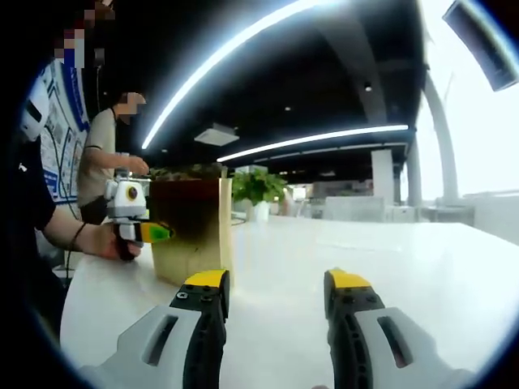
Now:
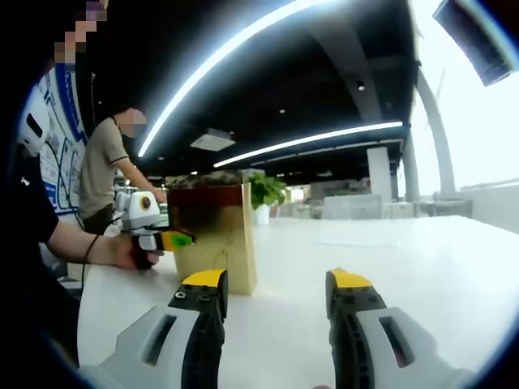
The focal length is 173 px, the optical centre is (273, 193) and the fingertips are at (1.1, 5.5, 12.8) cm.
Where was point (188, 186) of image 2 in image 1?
[169, 178]
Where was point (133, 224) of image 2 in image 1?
[116, 212]
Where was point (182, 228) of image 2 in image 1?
[161, 220]
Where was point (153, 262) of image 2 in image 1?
[134, 253]
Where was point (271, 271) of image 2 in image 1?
[263, 271]
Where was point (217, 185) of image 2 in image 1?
[196, 178]
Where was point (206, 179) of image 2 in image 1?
[188, 171]
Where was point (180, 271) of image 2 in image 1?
[157, 264]
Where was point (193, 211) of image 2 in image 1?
[172, 203]
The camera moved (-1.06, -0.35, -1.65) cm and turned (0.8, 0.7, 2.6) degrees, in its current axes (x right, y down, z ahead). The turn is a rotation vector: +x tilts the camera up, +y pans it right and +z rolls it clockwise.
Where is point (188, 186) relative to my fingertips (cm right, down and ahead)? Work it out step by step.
In image 1: (169, 178)
Lens distortion: too large to triangulate
Depth by eye: about 22.2 cm
Right of the camera: about -11.9 cm
Down from the camera: about -1.0 cm
Offset = (right, down, depth) - fingertips = (-11.9, -1.0, 22.2) - (1.1, 5.5, 12.8) = (-13.0, -6.5, 9.4) cm
Between the fingers? no
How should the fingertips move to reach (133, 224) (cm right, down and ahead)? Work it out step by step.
In image 1: (116, 212)
Lens distortion: too large to triangulate
Depth by eye: about 21.7 cm
Right of the camera: about -23.7 cm
Down from the camera: about 5.1 cm
Offset = (right, down, depth) - fingertips = (-23.7, 5.1, 21.7) - (1.1, 5.5, 12.8) = (-24.8, -0.4, 8.9) cm
Between the fingers? no
